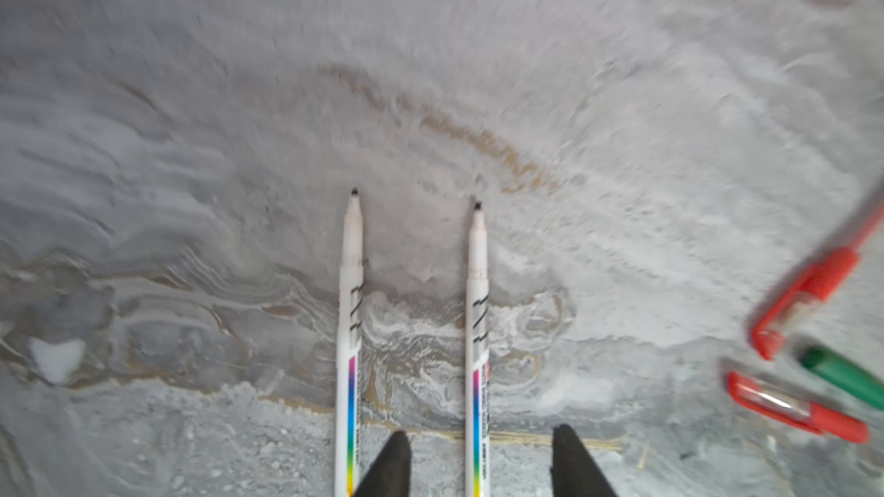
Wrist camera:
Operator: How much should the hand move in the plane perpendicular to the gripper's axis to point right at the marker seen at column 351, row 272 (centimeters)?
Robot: Go 5.4 cm left and 0.4 cm up.
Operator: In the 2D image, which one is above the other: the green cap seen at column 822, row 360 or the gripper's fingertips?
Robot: The green cap seen at column 822, row 360 appears above the gripper's fingertips in the 2D image.
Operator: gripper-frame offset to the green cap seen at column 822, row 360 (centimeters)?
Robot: The gripper should go 16.1 cm right, 3.5 cm down and 6.5 cm forward.
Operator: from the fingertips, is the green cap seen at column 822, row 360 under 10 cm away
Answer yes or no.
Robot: no
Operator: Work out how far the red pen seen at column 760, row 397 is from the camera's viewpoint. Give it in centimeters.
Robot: It's roughly 16.8 cm from the lens.
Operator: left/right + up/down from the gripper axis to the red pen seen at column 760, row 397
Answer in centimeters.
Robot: The alignment correction needed for the red pen seen at column 760, row 397 in gripper coordinates is 13.1 cm right and 4.8 cm down.
